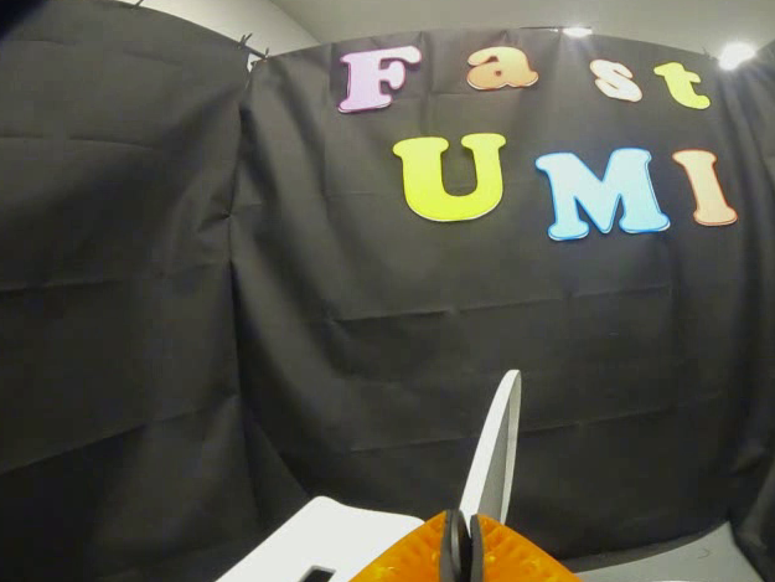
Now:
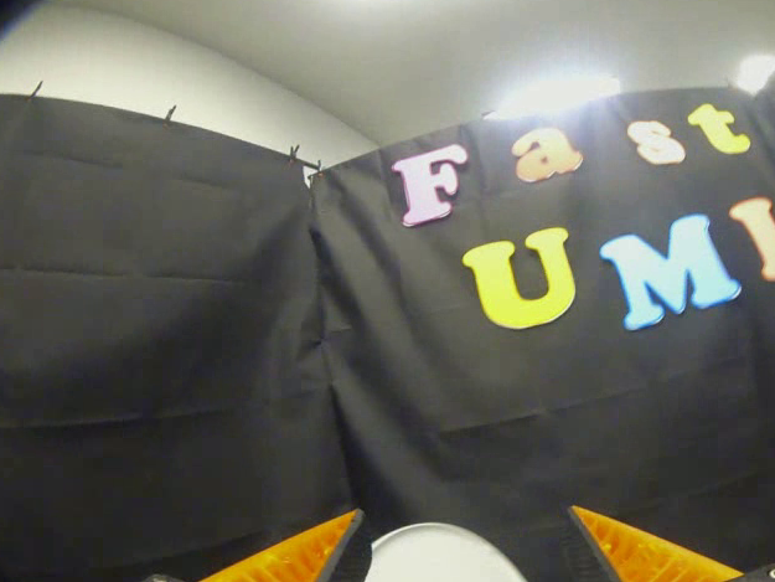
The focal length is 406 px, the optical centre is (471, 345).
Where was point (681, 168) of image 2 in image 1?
[634, 106]
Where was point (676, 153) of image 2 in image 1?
[633, 93]
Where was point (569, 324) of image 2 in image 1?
[491, 224]
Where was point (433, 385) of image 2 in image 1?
[337, 273]
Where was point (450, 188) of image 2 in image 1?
[396, 83]
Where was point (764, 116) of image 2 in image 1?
[732, 86]
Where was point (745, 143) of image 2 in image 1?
[705, 102]
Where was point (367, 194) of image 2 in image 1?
[308, 80]
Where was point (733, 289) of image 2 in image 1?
[662, 223]
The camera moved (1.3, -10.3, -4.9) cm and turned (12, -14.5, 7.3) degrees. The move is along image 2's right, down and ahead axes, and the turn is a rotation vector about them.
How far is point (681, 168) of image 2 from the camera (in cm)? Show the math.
In image 1: (634, 106)
Lens distortion: too large to triangulate
Estimated depth ≈ 120.7 cm
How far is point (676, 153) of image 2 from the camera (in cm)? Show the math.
In image 1: (633, 93)
Lens distortion: too large to triangulate
Estimated depth ≈ 122.8 cm
